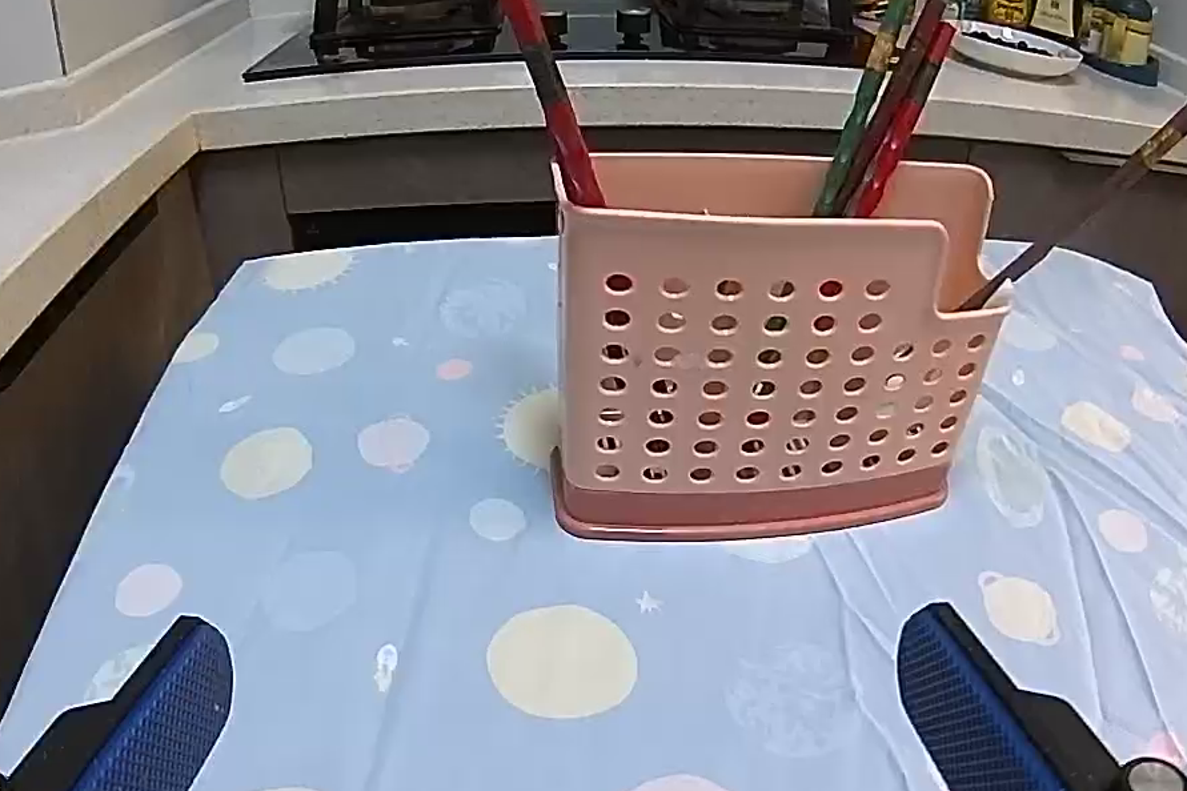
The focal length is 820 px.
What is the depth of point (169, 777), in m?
0.089
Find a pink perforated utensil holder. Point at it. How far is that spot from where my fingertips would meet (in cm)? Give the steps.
Where the fingertips would meet: at (555, 589), depth ~ 13.1 cm
Pink perforated utensil holder: at (766, 372), depth ~ 29.6 cm
Forward = object depth - fingertip depth = 29.6 - 13.1 = 16.5 cm
Right of the fingertips ~ 7.7 cm
Down from the fingertips ~ -3.6 cm
Straight-line distance = sqrt(forward**2 + right**2 + down**2) = sqrt(16.5**2 + 7.7**2 + (-3.6)**2) = 18.6 cm
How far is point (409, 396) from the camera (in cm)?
41.8
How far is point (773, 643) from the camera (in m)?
0.292
